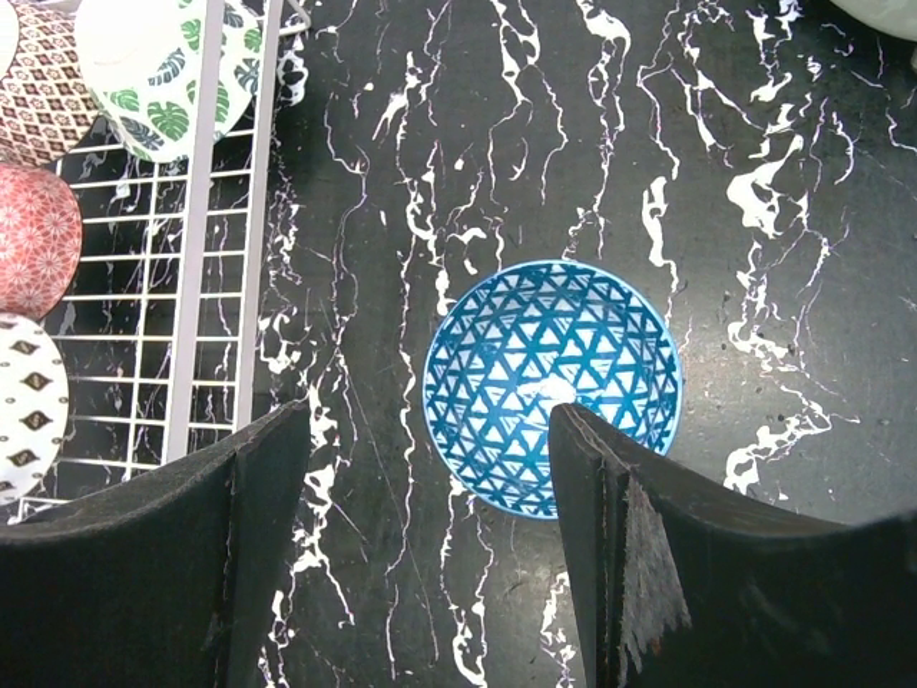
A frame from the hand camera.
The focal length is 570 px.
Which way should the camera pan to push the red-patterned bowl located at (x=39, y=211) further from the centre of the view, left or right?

right

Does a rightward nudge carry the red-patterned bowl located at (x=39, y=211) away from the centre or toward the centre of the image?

toward the centre

